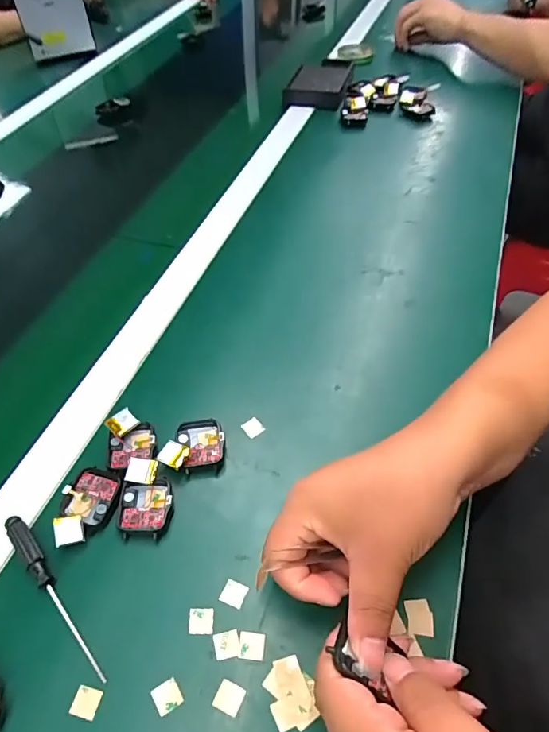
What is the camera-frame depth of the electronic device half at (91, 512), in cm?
33.8
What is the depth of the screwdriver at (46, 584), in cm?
30.6
